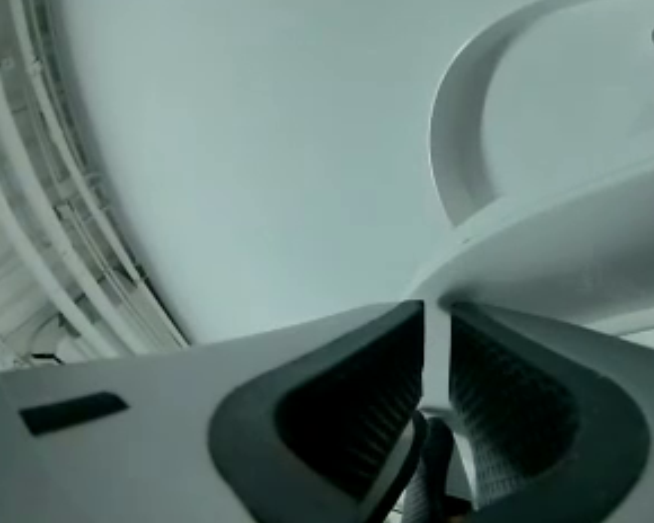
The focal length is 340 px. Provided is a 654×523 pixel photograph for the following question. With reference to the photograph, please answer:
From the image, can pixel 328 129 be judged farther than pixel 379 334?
Yes

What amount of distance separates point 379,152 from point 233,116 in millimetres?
336

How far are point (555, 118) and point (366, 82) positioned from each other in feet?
0.819

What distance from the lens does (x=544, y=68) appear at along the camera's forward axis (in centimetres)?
22.8

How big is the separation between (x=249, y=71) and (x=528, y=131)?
0.478 meters

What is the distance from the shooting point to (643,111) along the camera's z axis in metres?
0.178

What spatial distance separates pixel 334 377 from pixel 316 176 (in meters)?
0.522

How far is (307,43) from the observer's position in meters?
0.431

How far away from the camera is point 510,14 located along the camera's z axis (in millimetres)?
224

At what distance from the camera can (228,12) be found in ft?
1.661

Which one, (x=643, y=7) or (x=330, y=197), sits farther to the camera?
(x=330, y=197)

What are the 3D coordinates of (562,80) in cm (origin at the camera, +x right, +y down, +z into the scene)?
(20.5, -15.3, 22.1)

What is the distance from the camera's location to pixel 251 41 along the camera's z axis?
0.504m

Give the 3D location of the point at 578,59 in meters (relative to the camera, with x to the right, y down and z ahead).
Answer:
(0.212, -0.166, 0.201)

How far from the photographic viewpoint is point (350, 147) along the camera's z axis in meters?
0.487

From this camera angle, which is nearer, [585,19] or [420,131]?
[585,19]

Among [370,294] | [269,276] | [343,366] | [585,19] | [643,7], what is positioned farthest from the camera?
[269,276]

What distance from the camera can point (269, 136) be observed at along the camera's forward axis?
60.0 cm

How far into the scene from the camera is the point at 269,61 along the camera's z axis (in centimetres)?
50.2

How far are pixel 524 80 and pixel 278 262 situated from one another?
667 mm

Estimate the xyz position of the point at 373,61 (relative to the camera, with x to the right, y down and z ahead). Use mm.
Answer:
(46, -243, 372)

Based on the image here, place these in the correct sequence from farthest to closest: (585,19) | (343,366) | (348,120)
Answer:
(348,120)
(585,19)
(343,366)
